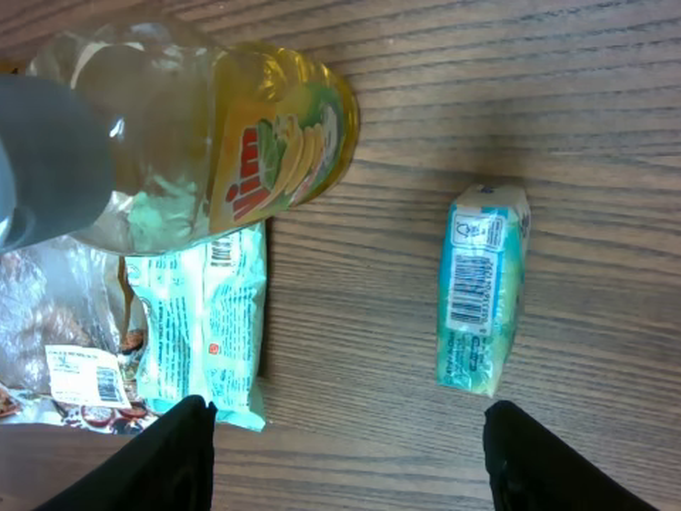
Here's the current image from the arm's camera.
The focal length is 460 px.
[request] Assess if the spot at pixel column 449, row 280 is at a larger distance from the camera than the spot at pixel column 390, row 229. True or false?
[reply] False
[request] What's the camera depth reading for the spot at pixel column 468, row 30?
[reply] I'd say 0.187 m.
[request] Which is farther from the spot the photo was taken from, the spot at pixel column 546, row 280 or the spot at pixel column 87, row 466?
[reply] It would be the spot at pixel column 87, row 466.
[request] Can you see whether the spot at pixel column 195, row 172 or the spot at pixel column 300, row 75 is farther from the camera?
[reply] The spot at pixel column 300, row 75, by depth.
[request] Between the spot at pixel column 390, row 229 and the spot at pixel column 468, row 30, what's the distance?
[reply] Best guess: 0.093 m.
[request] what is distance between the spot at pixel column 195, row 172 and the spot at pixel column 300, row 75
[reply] They're about 0.070 m apart.
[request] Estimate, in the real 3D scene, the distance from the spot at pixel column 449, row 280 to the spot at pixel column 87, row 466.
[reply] Just about 0.325 m.
